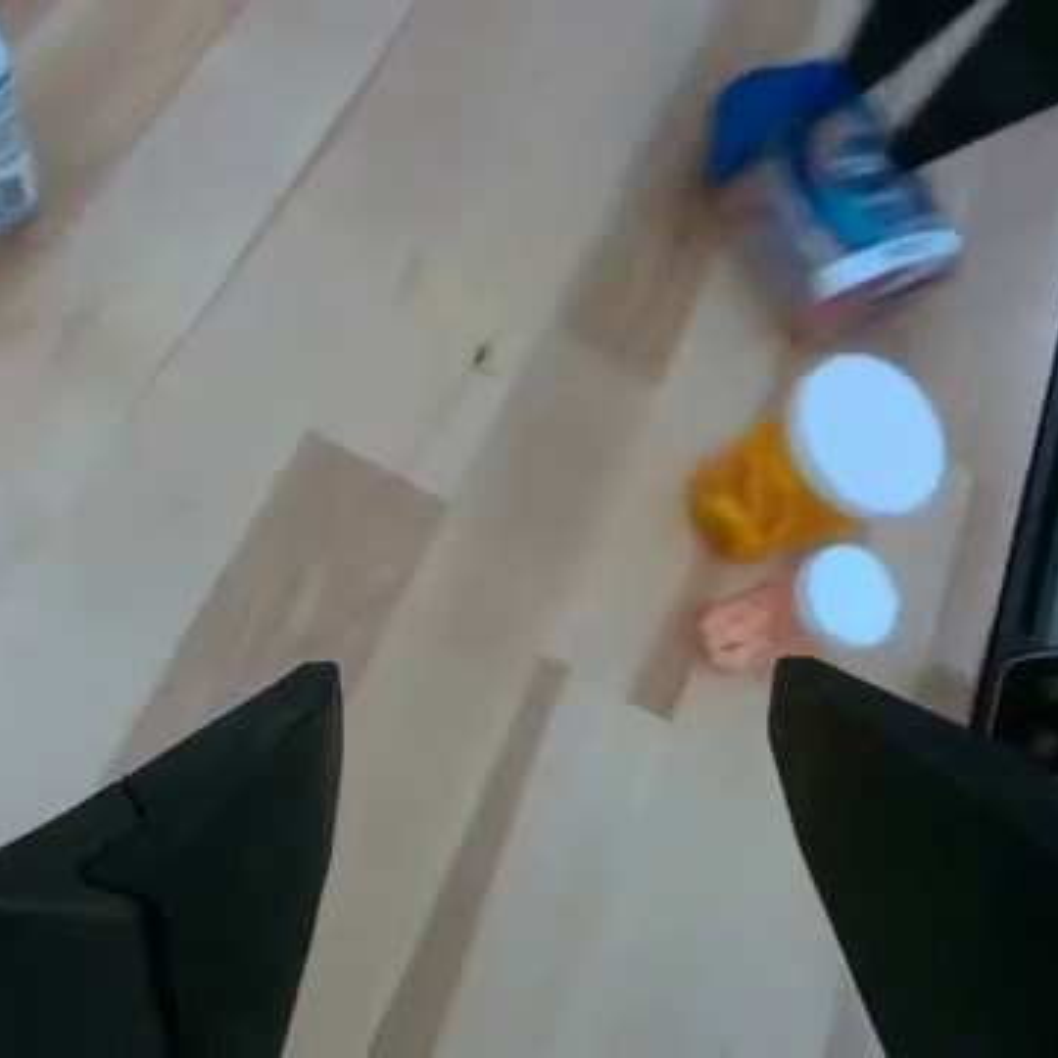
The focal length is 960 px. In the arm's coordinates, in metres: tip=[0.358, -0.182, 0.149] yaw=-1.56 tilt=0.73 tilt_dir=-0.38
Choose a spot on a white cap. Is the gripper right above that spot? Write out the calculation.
White cap: at (862, 415)
Where the gripper would land: (322, 786)
Error right in the image ≈ 0.125 m
Error up in the image ≈ 0.091 m
Image right, in the arm's axes = (cos(yaw), sin(yaw)) = (cos(-1.56), sin(-1.56)) = (0.011, -1.000)
Image up, in the arm's axes = (-sin(yaw), cos(yaw)) = (1.000, 0.011)
Move = error right × image right + error up × image up = 0.125 × (0.011, -1.000) + 0.091 × (1.000, 0.011) = (0.092, -0.124) m
Target = tip + move = (0.358, -0.182) + (0.092, -0.124) = (0.450, -0.306) m
Length of the move = √(0.092² + (-0.124)²) = 0.154 m
Lined up (within 0.02 m)? 0.154 ≥ 0.02, so no
